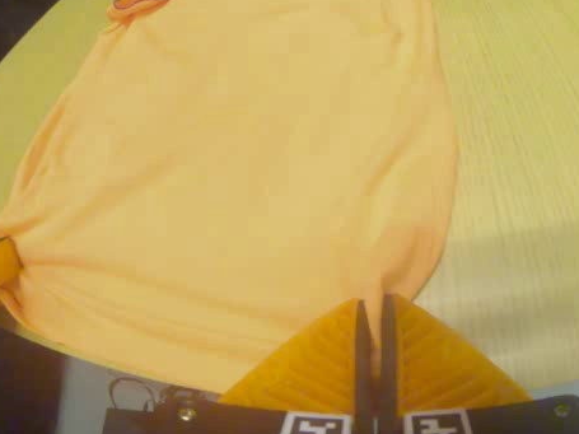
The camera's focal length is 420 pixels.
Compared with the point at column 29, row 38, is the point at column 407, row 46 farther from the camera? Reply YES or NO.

NO

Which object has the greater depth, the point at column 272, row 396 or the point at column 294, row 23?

the point at column 294, row 23

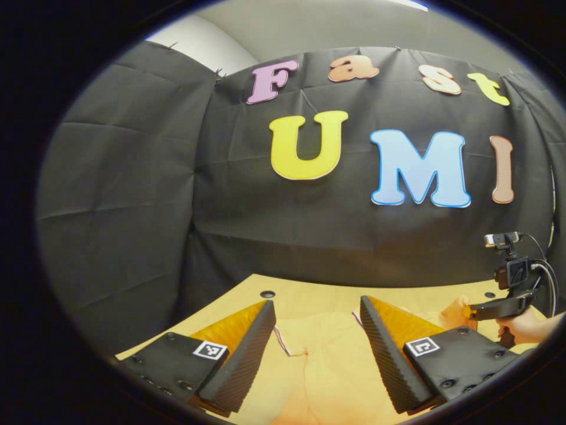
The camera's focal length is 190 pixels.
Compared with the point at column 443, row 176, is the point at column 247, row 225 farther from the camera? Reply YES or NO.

YES

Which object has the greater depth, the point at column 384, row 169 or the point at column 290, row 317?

the point at column 384, row 169

